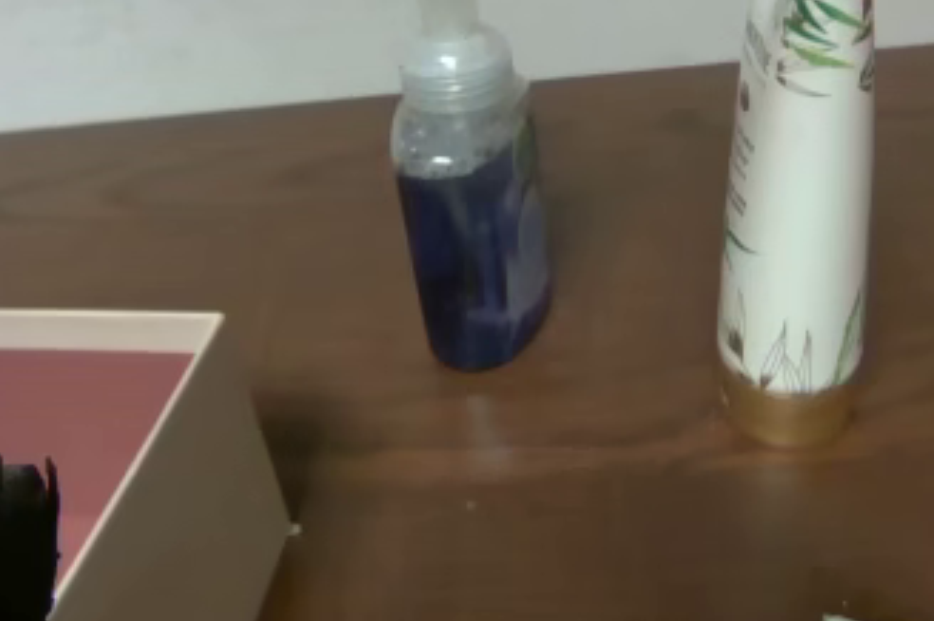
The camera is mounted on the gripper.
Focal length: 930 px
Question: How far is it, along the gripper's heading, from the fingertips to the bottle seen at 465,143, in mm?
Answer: 235 millimetres

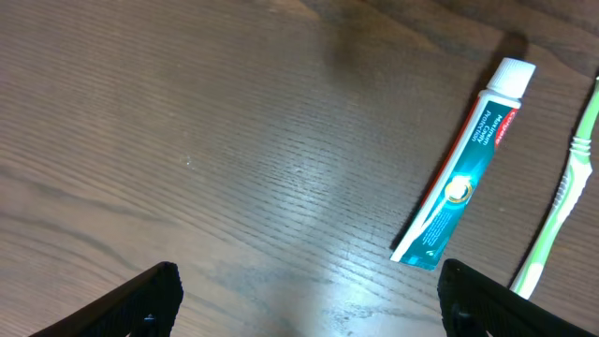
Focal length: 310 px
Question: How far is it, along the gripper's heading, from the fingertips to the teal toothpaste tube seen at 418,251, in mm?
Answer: 92 millimetres

